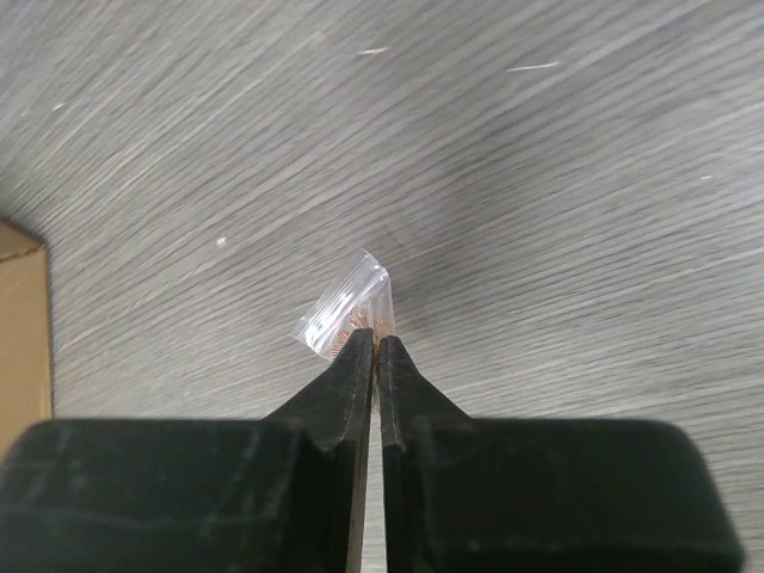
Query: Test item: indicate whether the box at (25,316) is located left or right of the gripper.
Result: left
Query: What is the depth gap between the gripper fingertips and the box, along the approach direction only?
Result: 5.7cm
